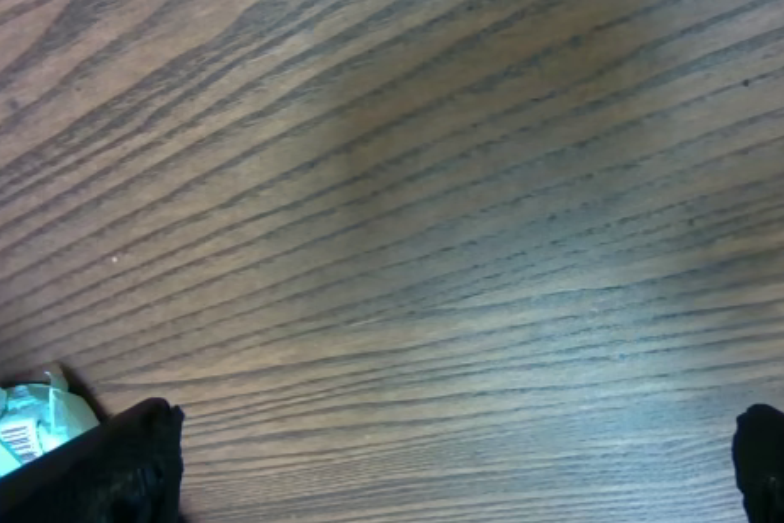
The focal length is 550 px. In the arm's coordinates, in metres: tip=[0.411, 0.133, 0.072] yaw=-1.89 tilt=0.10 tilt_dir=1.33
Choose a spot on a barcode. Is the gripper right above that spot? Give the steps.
Barcode: at (14, 435)
Spot straight below the gripper: (498, 235)
Error right in the picture ≈ -0.175 m
Error up in the picture ≈ -0.083 m
Picture right, in the arm's axes = (cos(yaw), sin(yaw)) = (cos(-1.89), sin(-1.89)) = (-0.314, -0.949)
Picture up, in the arm's axes = (-sin(yaw), cos(yaw)) = (0.949, -0.314)
Move = error right * picture right + error up * picture up = -0.175 * (-0.314, -0.949) + (-0.083) * (0.949, -0.314) = (-0.024, 0.192) m
Goal = tip + move = (0.411, 0.133) + (-0.024, 0.192) = (0.387, 0.325) m
Distance to move = sqrt((-0.024)^2 + 0.192^2) = 0.193 m
Lined up (within 0.02 m)? 0.193 >= 0.02, so no
